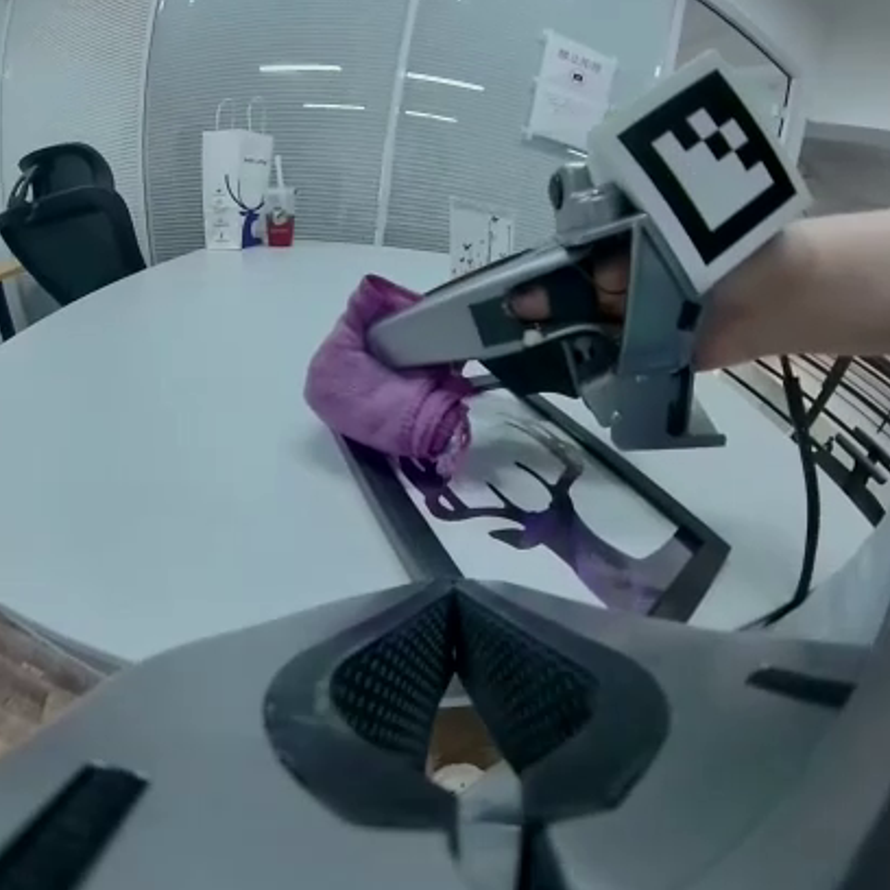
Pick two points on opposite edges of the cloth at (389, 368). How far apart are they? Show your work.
Physical size ~ 7.5 cm
Endpoints: (326, 339), (465, 403)
Size in pixels = sqrt((465 - 326)**2 + (403 - 339)**2) = 153 px
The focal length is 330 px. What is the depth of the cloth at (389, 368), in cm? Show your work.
Depth = focal length * physical size / size in pixels = 330 * 7.5 / 153 = 16.2 cm
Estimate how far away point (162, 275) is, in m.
0.435
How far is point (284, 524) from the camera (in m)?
0.135
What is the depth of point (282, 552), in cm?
12.3
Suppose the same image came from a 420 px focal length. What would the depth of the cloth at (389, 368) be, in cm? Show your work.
Depth = focal length * physical size / size in pixels = 420 * 7.5 / 153 = 20.6 cm
